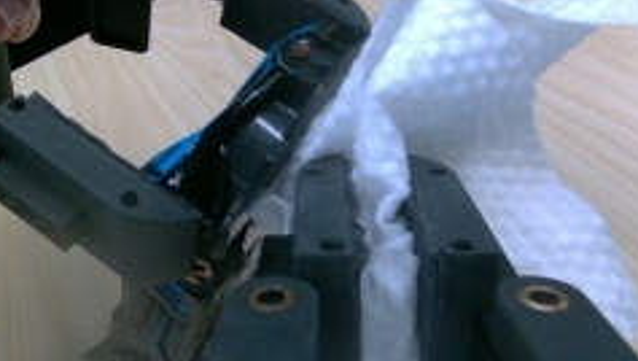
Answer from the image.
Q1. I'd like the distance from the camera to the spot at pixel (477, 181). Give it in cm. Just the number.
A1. 12

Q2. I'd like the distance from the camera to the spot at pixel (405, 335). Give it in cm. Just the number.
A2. 8

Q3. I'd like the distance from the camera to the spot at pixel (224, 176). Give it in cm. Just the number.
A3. 11

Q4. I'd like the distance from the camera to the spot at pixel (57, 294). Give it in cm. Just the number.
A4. 29

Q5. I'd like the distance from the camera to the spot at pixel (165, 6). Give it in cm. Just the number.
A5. 48

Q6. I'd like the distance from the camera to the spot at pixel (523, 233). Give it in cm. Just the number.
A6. 11

